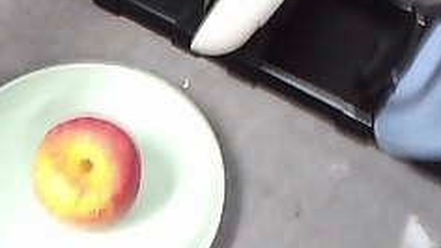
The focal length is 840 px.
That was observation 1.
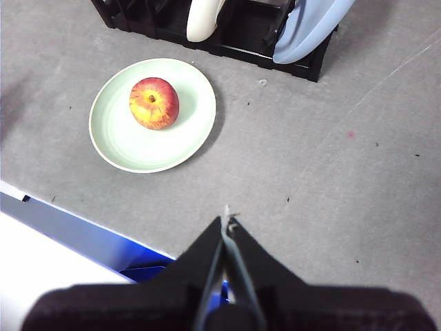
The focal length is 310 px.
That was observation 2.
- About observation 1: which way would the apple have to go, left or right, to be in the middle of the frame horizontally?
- Right
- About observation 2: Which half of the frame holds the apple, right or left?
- Left
